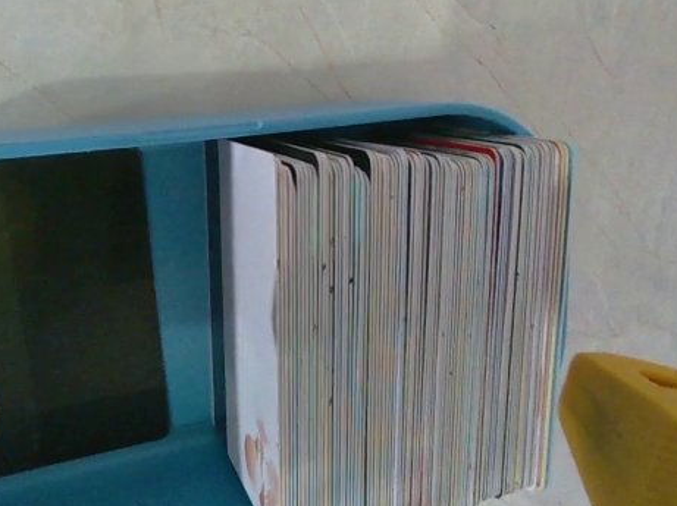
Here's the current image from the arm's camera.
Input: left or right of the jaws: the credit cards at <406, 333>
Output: Right.
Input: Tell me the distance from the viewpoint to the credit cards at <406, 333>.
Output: 12 cm.
